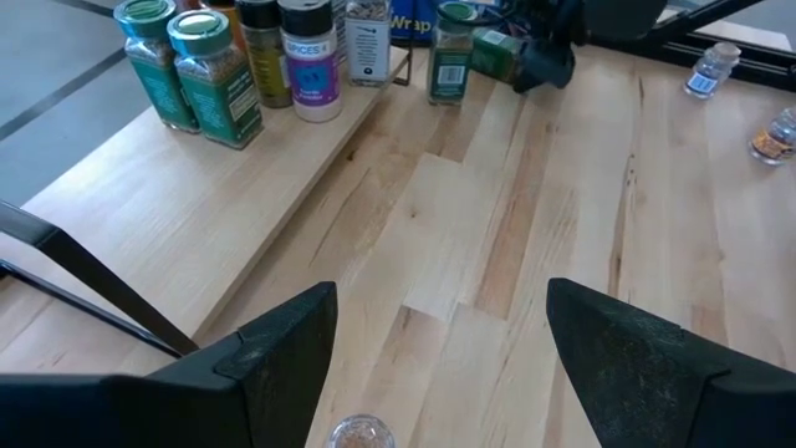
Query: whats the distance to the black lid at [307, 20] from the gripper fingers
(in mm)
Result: I estimate 294 millimetres.
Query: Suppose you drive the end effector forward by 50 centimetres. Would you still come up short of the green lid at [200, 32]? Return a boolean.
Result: false
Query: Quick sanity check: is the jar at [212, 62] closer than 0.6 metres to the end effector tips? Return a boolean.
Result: true
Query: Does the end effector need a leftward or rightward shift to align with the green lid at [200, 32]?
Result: From what I can see, left.
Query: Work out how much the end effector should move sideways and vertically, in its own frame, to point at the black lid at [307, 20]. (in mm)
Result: To line the gripper up with the black lid at [307, 20] in its own frame, it should move 86 millimetres left and 102 millimetres up.
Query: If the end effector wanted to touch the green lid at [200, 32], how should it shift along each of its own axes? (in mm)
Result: Go 159 millimetres left, 90 millimetres up and 230 millimetres forward.
